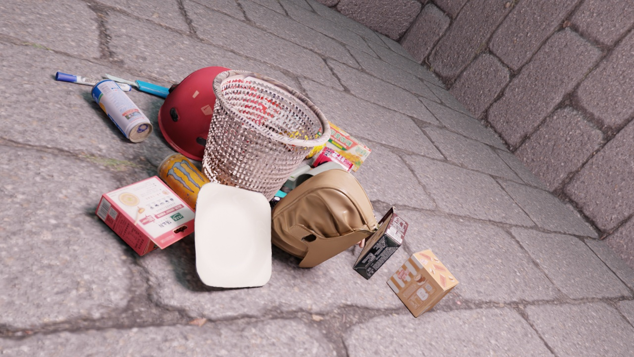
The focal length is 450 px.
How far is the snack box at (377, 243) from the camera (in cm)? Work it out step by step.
Edges: (401, 219), (358, 273)
Actual span ≈ 14.7 cm
Span in pixels = sqrt((401 - 358)^2 + (273 - 219)^2) = 69 px
Distance = focal length * actual span / span in pixels = 450 * 14.7 / 69 = 95.9 cm
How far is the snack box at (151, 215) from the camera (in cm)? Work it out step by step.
Edges: (115, 189), (173, 243)
Actual span ≈ 12.4 cm
Span in pixels = sqrt((173 - 115)^2 + (243 - 189)^2) = 79 px
Distance = focal length * actual span / span in pixels = 450 * 12.4 / 79 = 70.6 cm
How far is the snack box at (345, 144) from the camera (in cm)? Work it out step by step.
Edges: (328, 123), (370, 153)
Actual span ≈ 14.5 cm
Span in pixels = sqrt((370 - 328)^2 + (153 - 123)^2) = 52 px
Distance = focal length * actual span / span in pixels = 450 * 14.5 / 52 = 125.5 cm
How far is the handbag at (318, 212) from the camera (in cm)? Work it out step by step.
Edges: (272, 243), (364, 190)
Actual span ≈ 19.0 cm
Span in pixels = sqrt((364 - 272)^2 + (243 - 190)^2) = 106 px
Distance = focal length * actual span / span in pixels = 450 * 19.0 / 106 = 80.7 cm
